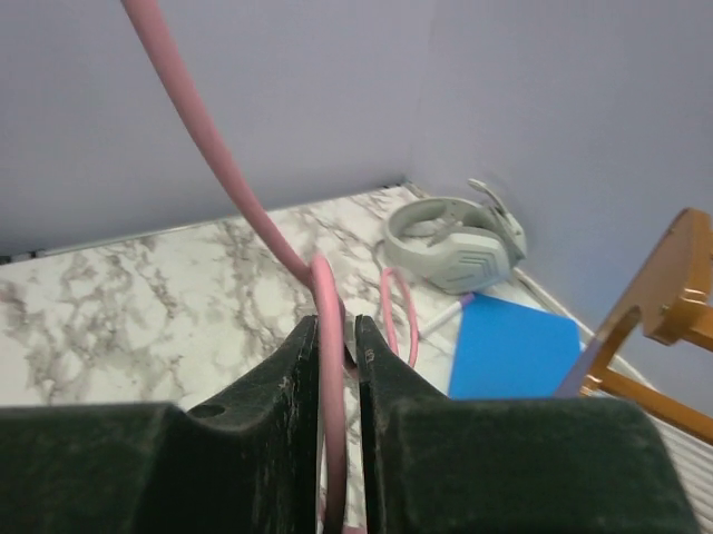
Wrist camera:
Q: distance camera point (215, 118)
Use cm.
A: 66.0cm
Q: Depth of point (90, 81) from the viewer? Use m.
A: 0.554m
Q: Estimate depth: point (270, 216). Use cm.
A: 73.9cm
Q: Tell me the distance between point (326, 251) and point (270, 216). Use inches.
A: 5.2in
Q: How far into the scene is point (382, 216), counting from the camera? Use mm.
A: 779mm
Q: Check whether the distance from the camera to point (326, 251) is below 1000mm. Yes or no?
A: yes
